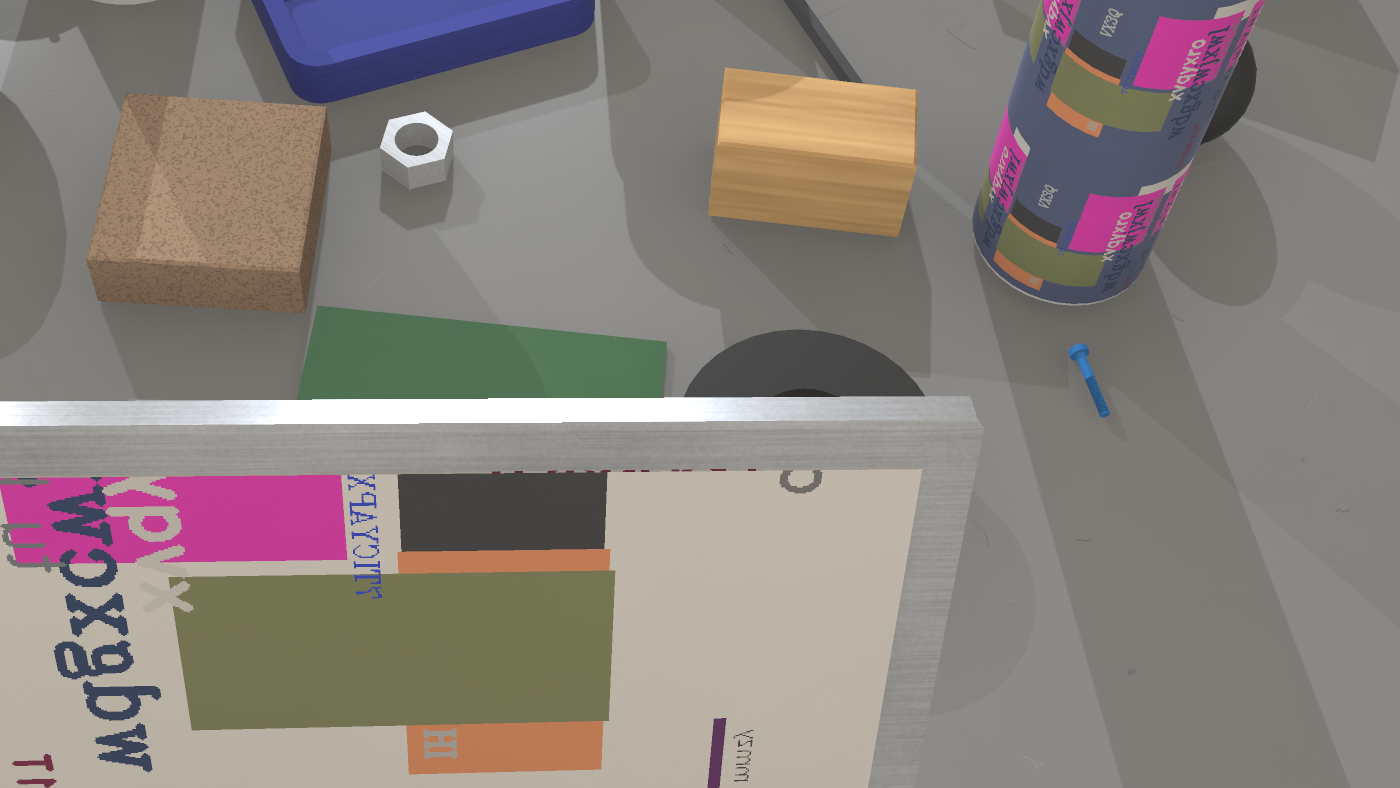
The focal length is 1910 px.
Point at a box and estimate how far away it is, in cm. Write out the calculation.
Position in the image: (211, 204)
Opposite edges: (101, 196), (321, 211)
Apparent size = sqrt((321 - 101)^2 + (211 - 196)^2) = 221 px
Physical size: about 6.0 cm
Depth = focal length * physical size / apparent size = 1910 * 6.0 / 221 = 51.9 cm
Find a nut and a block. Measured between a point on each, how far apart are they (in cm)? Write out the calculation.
Nut: pixel (417, 135), depth: about 57.1 cm
Block: pixel (814, 152), depth: about 54.2 cm
Difference across the image: about 11.7 cm
Depth difference = 57.1 - 54.2 = 2.9 cm
Straight-line distance = sqrt(difference across the image^2 + depth difference^2) = sqrt(11.7^2 + 2.9^2) = 12.1 cm
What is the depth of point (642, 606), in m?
0.321
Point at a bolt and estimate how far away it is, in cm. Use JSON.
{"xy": [1089, 377], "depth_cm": 54.3}
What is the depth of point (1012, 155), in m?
0.528
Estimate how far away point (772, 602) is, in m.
0.323
